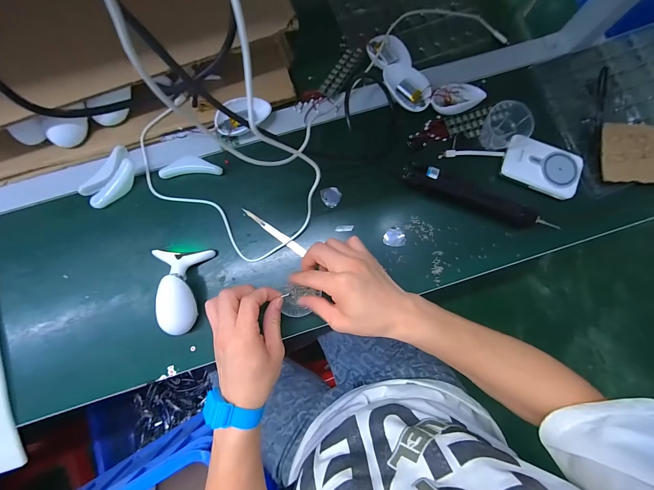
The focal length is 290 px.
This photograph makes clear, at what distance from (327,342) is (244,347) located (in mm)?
331

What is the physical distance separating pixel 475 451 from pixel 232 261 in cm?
36.2

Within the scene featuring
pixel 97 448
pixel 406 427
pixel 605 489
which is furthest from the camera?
pixel 97 448

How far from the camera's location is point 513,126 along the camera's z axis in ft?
1.437

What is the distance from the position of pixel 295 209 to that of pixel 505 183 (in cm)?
33.2

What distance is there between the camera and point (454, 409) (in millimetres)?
440

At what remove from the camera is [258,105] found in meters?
0.427

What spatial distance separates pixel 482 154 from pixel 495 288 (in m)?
1.055

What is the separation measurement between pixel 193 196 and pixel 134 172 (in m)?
0.089

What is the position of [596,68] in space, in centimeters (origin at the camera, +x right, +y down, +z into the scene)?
(44.4, -29.1, 47.2)

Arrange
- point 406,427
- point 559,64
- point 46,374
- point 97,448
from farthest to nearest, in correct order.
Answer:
point 97,448
point 559,64
point 46,374
point 406,427

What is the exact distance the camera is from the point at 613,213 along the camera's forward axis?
18.01 inches

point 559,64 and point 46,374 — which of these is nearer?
point 46,374

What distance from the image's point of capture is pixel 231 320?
0.311m

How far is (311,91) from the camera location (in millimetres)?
461

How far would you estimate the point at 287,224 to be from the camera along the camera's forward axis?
0.430 m

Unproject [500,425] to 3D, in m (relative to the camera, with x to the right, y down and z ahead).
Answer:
(0.269, 0.279, 0.443)

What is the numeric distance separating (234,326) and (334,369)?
0.340 metres

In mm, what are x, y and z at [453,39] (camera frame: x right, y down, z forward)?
(219, -355, 494)

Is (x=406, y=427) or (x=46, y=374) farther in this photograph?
(x=46, y=374)

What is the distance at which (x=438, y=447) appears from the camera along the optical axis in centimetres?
27.7

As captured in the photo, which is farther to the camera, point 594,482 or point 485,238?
point 485,238

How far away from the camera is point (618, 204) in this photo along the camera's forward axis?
0.454 metres
